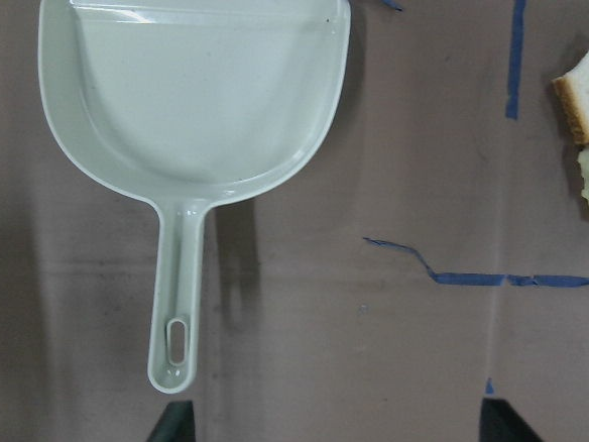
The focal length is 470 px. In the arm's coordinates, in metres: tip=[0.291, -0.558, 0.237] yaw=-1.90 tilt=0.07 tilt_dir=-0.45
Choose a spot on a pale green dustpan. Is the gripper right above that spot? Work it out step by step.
Pale green dustpan: pixel (190, 105)
Where the gripper would land: (313, 297)
Error right in the picture ≈ -0.099 m
Error up in the picture ≈ 0.162 m
Picture right, in the arm's axes = (cos(yaw), sin(yaw)) = (cos(-1.90), sin(-1.90)) = (-0.323, -0.946)
Picture up, in the arm's axes = (-sin(yaw), cos(yaw)) = (0.946, -0.323)
Move = error right · picture right + error up · picture up = -0.099 · (-0.323, -0.946) + 0.162 · (0.946, -0.323) = (0.185, 0.041) m
New position = tip + move = (0.291, -0.558) + (0.185, 0.041) = (0.476, -0.517) m
Distance to move = √(0.185² + 0.041²) = 0.189 m
Lined up (within 0.02 m)? 0.189 ≥ 0.02, so no
